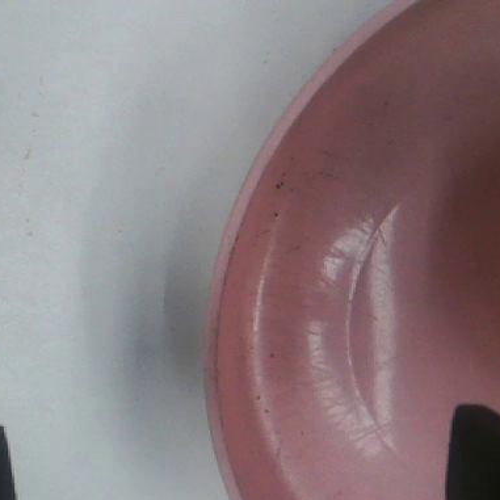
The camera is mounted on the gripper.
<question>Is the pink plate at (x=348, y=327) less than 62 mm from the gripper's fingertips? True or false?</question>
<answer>false</answer>
